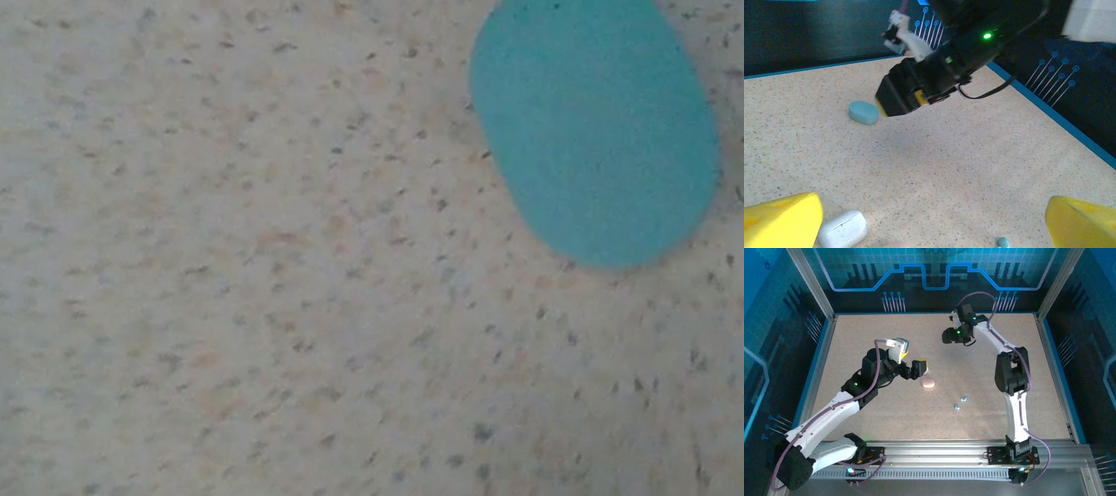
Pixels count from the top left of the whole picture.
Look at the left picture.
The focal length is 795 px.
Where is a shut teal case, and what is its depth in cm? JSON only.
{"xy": [593, 112], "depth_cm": 15.0}
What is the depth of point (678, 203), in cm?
14.6
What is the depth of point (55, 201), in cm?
21.7
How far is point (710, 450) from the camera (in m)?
0.17
